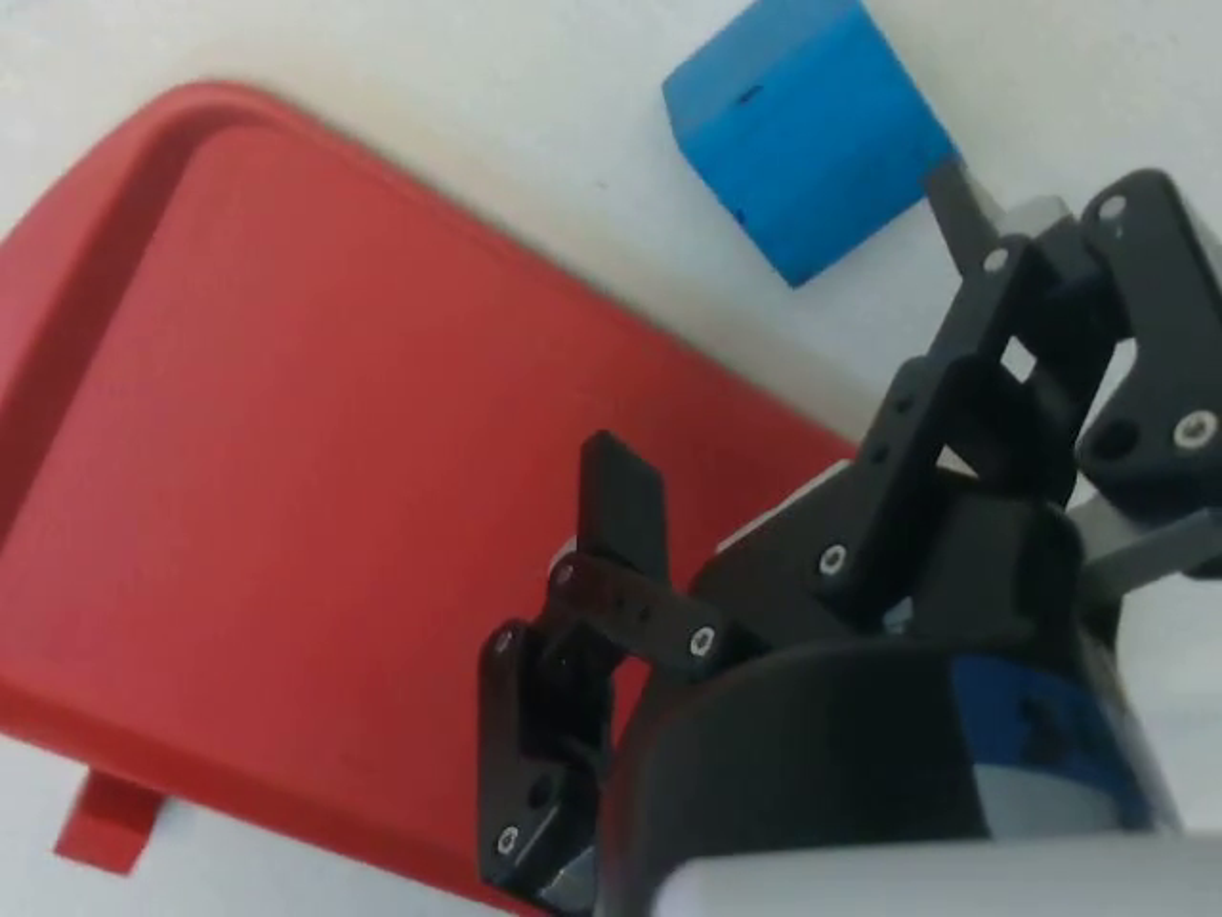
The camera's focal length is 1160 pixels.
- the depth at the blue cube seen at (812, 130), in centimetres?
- approx. 26.3 centimetres
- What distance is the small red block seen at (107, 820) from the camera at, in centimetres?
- approx. 42.3 centimetres
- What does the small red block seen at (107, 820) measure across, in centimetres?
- approx. 2.9 centimetres
